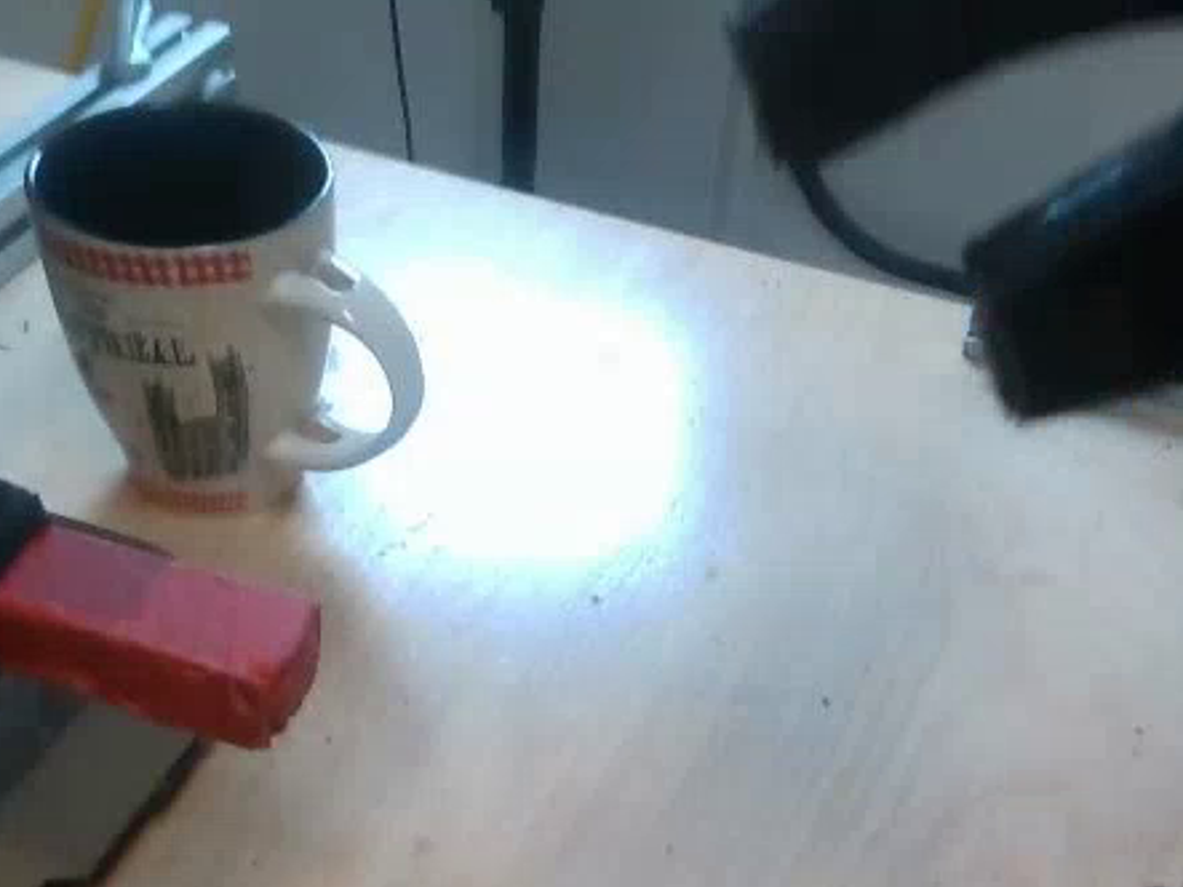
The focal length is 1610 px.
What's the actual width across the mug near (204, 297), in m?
roughly 0.078m

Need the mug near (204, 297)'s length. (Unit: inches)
roughly 4.4in

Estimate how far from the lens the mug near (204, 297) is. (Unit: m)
roughly 0.426m

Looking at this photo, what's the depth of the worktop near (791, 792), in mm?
roughly 430mm

